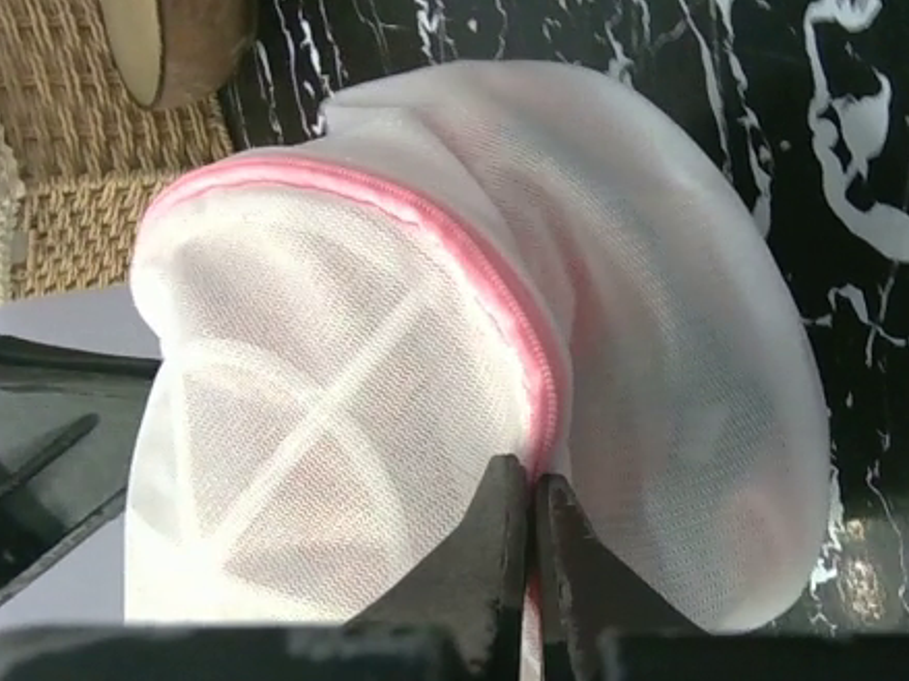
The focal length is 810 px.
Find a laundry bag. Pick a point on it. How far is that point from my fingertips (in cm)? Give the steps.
Where the fingertips would meet: at (532, 487), depth ≈ 14.9 cm
Laundry bag: at (504, 263), depth ≈ 14.3 cm
Forward = object depth − fingertip depth = 14.3 − 14.9 = -0.6 cm
Right of the fingertips ≈ -0.5 cm
Down from the fingertips ≈ -4.0 cm
Distance = √(forward² + right² + down²) = √((-0.6)² + (-0.5)² + (-4.0)²) = 4.1 cm
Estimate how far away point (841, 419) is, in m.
0.23
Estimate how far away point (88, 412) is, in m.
0.22
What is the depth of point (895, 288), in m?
0.20
